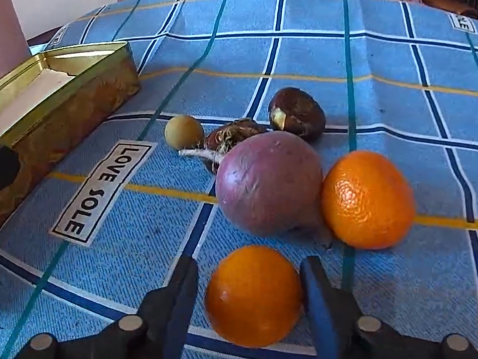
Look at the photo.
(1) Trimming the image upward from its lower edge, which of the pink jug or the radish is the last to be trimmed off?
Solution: the pink jug
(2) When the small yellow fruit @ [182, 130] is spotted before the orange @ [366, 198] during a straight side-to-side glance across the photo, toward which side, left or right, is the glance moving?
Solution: right
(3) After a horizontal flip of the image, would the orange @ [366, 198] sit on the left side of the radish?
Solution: yes
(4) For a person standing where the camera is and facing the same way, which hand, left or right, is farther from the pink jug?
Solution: right
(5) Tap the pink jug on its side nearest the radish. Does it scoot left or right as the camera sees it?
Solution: left
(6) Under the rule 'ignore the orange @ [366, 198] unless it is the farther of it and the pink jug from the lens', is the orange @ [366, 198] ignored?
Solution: yes
